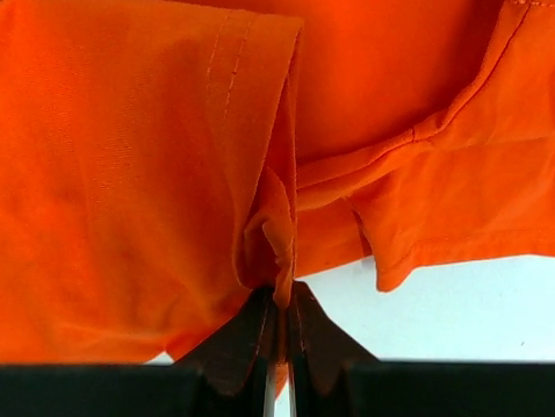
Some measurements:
[request] Report the point-to-point distance between the spot at pixel (77, 322) and the spot at pixel (324, 220). (Unit: inches)
[reply] 4.3 in
[request] What's the straight distance from the spot at pixel (462, 47) over to the spot at pixel (195, 357) in inches?
[reply] 5.9 in
[request] Estimate the camera's range to the spot at pixel (462, 47). (Unit: inches)
[reply] 6.7 in
[request] Can you tell how much farther the camera is from the spot at pixel (177, 196) than from the spot at pixel (196, 362) in inches?
[reply] 2.6 in
[request] How far off is the spot at pixel (159, 290) from the spot at pixel (196, 362) in inches?
[reply] 3.4 in
[request] Estimate the camera's range to the spot at pixel (195, 357). (Unit: inches)
[reply] 3.2 in
[request] which of the spot at pixel (77, 322) and the spot at pixel (324, 220) does the camera see from farther away
[reply] The spot at pixel (324, 220)
